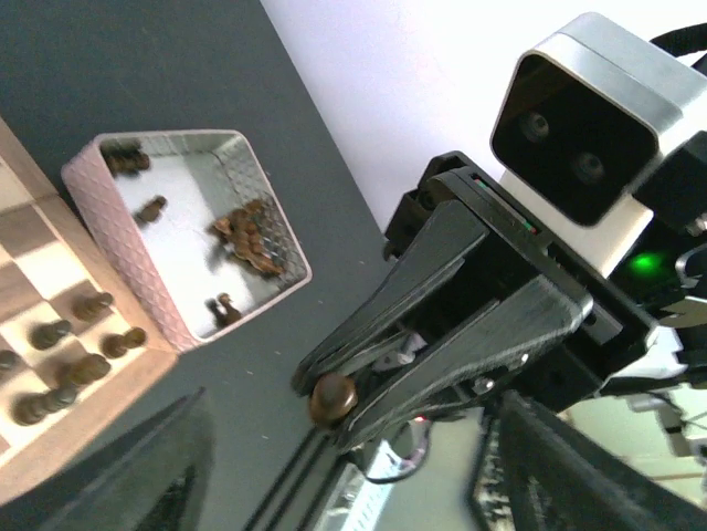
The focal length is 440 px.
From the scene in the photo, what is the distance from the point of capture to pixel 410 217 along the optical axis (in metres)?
0.180

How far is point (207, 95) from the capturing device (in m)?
0.499

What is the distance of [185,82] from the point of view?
1.557 feet

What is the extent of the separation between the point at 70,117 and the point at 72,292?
0.161m

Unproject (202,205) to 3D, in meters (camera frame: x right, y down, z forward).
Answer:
(-0.153, -0.064, 0.432)

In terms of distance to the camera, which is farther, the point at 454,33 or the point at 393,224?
the point at 454,33

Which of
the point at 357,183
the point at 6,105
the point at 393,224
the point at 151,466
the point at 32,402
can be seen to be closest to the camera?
the point at 151,466

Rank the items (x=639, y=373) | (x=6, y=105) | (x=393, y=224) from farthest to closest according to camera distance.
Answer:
(x=639, y=373), (x=6, y=105), (x=393, y=224)

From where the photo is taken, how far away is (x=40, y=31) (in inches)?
13.85

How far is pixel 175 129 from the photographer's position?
0.438m

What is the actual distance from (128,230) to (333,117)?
525mm

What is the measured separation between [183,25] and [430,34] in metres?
0.361

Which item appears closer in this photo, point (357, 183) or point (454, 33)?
point (454, 33)

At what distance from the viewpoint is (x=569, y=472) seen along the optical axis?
2.51 inches

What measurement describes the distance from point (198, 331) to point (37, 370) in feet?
0.450

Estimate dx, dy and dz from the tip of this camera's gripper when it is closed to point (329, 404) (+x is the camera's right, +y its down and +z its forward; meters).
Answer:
(-0.007, 0.001, 0.014)

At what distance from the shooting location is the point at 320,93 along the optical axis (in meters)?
0.754

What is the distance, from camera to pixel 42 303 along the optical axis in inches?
10.40

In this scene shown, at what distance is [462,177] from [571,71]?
0.059m

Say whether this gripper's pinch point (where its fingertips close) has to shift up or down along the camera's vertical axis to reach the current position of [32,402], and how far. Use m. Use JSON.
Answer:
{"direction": "down", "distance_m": 0.039}

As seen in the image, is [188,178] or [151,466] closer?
[151,466]

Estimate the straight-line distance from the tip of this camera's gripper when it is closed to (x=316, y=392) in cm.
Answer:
2.0

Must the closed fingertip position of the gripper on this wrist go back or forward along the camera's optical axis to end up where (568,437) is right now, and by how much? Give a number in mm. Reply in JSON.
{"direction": "back", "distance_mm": 26}

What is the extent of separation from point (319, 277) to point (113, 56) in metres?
0.320

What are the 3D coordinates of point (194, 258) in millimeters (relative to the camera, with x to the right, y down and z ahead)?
(-150, -10, 403)

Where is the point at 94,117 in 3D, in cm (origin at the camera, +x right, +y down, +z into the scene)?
(-22.3, -12.9, 36.6)

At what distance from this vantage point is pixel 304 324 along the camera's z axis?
50.3 cm
